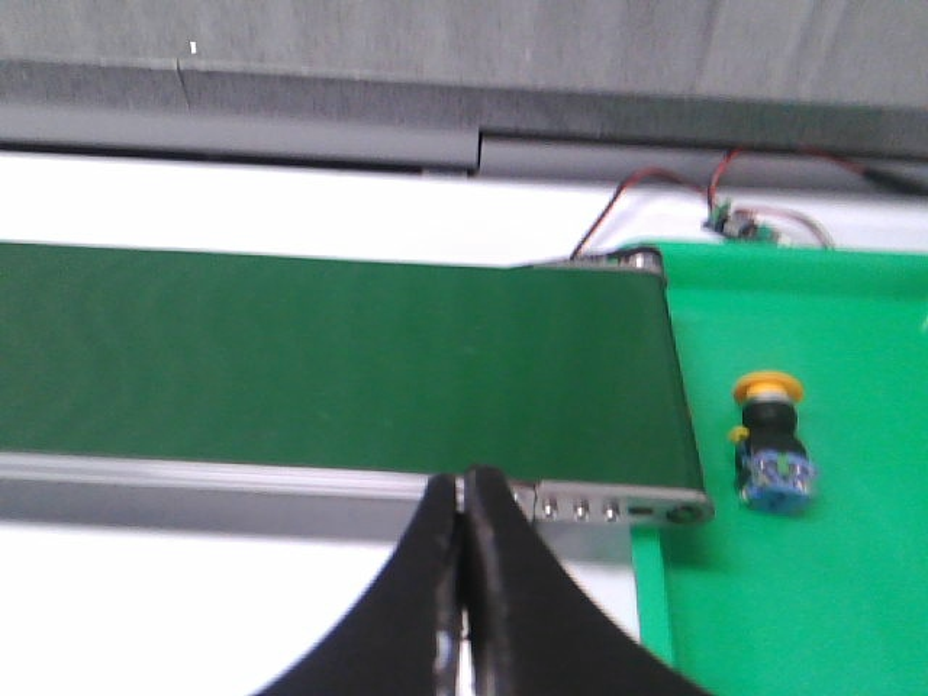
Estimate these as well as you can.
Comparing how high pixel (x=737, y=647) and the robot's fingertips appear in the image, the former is lower.
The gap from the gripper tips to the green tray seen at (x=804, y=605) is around 12 inches.
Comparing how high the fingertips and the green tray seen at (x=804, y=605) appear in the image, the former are higher.
